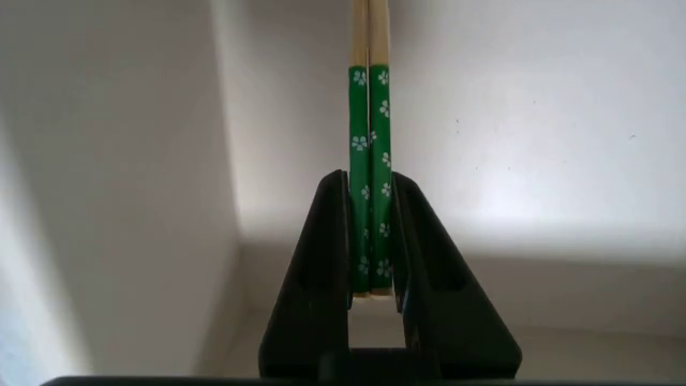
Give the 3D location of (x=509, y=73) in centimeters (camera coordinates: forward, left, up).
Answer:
(19.9, -9.6, 6.8)

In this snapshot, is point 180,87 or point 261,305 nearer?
point 180,87

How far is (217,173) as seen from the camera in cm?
21.7

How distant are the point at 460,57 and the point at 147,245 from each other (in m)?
0.190

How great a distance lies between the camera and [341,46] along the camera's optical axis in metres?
0.202

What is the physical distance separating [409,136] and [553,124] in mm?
86

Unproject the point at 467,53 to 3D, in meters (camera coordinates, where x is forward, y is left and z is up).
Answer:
(0.196, -0.071, 0.078)

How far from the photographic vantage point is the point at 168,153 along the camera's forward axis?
0.171m

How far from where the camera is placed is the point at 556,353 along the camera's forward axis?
0.242 m

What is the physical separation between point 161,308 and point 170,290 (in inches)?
0.39

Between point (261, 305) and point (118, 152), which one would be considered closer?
point (118, 152)

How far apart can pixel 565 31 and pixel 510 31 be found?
2.8cm

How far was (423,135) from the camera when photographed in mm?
220

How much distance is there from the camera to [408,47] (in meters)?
0.198

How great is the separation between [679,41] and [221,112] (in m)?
0.256

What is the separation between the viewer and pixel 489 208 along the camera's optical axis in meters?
0.238

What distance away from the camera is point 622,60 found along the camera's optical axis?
0.623 feet

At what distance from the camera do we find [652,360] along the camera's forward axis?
9.30 inches

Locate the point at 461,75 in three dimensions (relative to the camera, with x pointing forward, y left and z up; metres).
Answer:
(0.202, -0.070, 0.068)

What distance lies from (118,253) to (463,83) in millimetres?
195

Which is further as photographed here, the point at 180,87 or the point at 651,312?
the point at 651,312
